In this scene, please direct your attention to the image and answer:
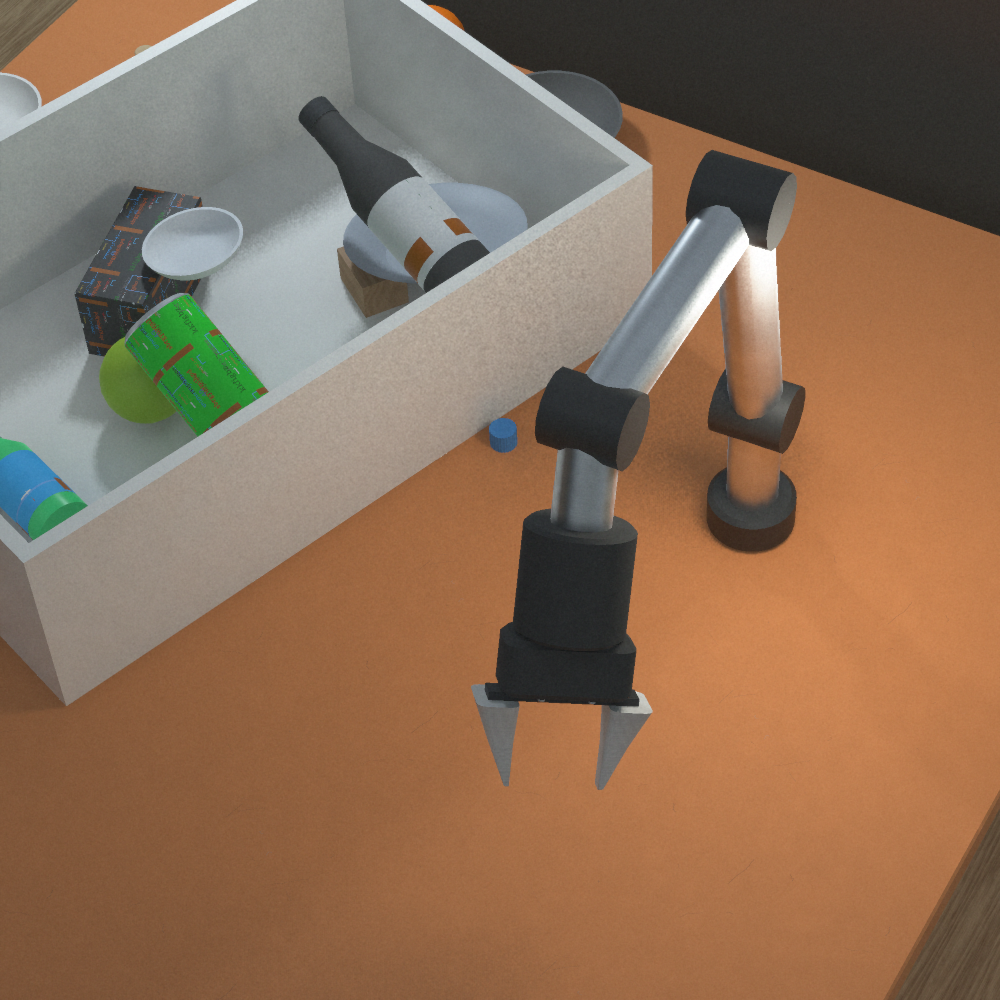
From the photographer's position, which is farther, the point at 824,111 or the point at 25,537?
the point at 824,111

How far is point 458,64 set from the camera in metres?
2.091

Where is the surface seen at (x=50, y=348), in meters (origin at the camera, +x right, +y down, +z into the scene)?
(-0.381, -0.128, 2.091)

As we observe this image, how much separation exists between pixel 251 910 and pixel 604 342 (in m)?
0.597

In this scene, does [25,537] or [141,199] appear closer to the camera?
[25,537]

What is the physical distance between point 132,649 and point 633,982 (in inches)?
18.33

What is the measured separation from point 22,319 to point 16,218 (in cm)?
9.1

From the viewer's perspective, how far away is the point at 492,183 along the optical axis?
215.6cm

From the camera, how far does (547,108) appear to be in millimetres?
2015

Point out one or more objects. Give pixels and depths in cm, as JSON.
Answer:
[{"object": "bowl", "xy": [193, 243], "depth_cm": 206.0}, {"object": "can", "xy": [192, 363], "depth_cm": 191.9}]

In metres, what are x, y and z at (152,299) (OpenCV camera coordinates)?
(-0.287, -0.165, 2.035)

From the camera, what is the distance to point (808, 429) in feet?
6.564

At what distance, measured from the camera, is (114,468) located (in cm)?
199.9

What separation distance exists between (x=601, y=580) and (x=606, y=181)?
1.585 feet

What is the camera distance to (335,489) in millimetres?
1923

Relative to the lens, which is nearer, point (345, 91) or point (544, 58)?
point (345, 91)

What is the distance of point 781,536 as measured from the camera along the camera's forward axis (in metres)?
1.913

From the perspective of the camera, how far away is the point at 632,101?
2.455 m
